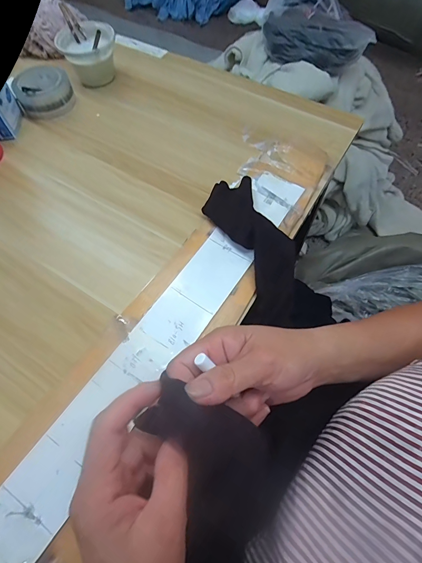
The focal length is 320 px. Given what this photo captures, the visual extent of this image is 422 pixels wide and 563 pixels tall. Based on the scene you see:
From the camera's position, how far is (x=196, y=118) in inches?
23.85

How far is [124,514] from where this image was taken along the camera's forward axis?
6.91 inches

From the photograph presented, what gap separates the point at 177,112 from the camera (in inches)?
24.25

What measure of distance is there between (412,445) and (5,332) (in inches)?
17.97

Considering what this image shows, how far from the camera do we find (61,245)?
18.91 inches

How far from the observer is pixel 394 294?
928 mm

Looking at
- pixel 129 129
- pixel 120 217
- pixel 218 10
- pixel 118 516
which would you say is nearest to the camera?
pixel 118 516

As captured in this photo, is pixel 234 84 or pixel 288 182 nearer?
pixel 288 182

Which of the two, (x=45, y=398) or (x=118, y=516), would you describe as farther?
(x=45, y=398)

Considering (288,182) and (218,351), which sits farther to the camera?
(288,182)

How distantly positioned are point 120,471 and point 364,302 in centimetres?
90.2

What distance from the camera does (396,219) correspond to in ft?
4.426

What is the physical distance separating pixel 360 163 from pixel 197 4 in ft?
5.314

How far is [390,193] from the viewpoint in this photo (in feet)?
4.349

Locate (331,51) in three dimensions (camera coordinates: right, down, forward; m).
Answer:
(0.311, -0.595, 0.829)

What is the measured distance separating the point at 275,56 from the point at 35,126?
2.173ft

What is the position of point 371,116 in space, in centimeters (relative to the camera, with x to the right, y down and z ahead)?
(51.3, -52.5, 102.0)

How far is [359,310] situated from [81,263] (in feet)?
2.567

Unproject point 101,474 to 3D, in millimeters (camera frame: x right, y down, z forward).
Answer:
(-63, 110, 181)

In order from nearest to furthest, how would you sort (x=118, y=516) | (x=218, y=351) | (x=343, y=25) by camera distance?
1. (x=118, y=516)
2. (x=218, y=351)
3. (x=343, y=25)

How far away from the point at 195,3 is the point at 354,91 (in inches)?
60.91

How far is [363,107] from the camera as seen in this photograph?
983mm

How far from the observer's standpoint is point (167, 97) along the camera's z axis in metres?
0.639
